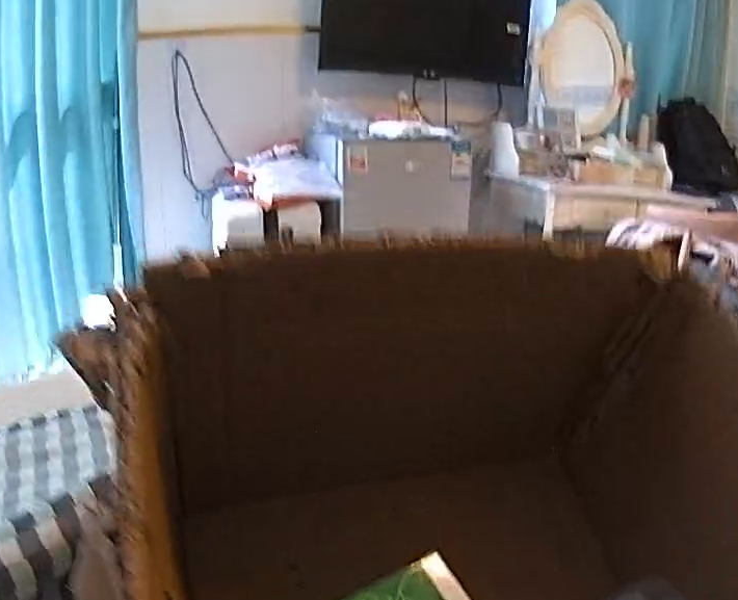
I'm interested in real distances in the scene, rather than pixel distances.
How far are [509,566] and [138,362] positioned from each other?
20.0 cm

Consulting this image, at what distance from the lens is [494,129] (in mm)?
2135

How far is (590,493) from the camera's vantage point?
0.300 metres

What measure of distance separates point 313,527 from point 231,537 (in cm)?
3.8

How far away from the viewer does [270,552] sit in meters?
0.262

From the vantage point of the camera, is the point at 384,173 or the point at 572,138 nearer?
the point at 384,173

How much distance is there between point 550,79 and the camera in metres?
2.136

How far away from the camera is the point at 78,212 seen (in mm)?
1927

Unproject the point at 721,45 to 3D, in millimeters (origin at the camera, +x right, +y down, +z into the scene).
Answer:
(1461, -1201, 2326)

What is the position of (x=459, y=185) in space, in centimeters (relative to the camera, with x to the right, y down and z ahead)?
(25.9, -34.1, 185.2)

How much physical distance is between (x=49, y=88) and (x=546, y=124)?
163.0 cm

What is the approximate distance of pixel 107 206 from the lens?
195.2cm

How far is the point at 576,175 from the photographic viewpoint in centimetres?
203.8

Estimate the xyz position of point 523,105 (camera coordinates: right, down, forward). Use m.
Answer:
(0.530, -0.715, 2.180)

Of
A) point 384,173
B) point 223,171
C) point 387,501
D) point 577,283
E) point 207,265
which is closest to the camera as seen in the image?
point 207,265

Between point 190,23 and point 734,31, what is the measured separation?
212.7cm

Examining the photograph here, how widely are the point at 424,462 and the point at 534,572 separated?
0.075 meters

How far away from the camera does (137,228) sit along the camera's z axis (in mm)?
1955

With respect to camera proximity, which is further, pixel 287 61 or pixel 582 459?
pixel 287 61

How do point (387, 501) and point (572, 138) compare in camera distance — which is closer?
point (387, 501)

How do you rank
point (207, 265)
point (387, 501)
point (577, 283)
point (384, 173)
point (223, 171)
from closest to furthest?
point (207, 265)
point (577, 283)
point (387, 501)
point (384, 173)
point (223, 171)

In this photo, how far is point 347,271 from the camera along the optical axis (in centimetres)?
20.7

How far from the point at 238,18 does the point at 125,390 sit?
1.973 m
